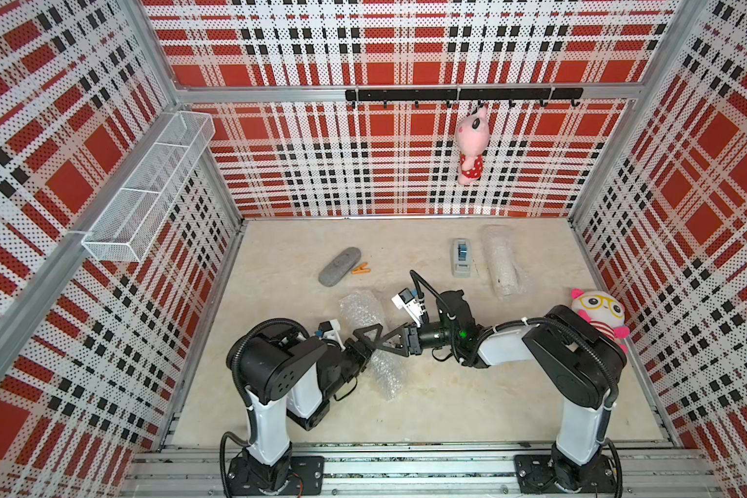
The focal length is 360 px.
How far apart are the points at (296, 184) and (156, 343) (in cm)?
60.1
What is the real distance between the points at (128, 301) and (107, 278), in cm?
8.0
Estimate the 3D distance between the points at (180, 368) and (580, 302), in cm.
107.9
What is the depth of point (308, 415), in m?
0.680
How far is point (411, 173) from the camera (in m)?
1.158
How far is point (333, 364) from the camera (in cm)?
71.8
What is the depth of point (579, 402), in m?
0.512
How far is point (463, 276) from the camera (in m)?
1.077
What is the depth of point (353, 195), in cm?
123.1
